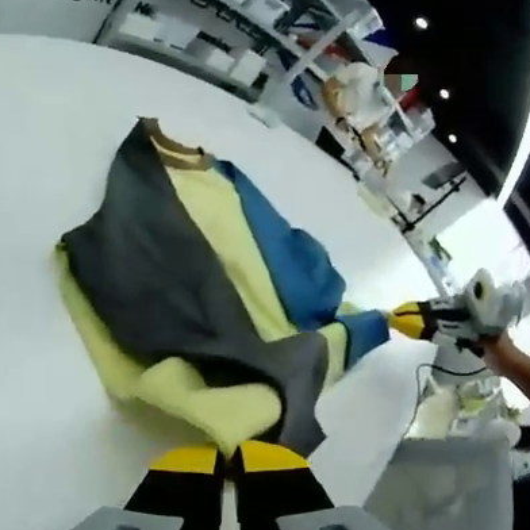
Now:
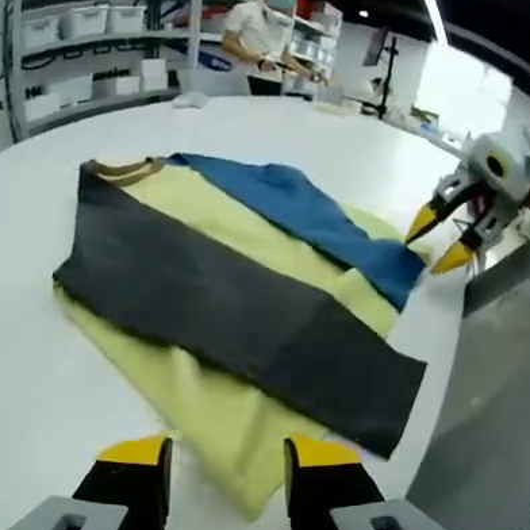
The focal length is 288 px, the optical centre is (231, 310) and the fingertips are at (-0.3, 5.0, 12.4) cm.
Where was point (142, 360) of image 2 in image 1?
[124, 377]
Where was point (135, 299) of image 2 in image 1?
[137, 312]
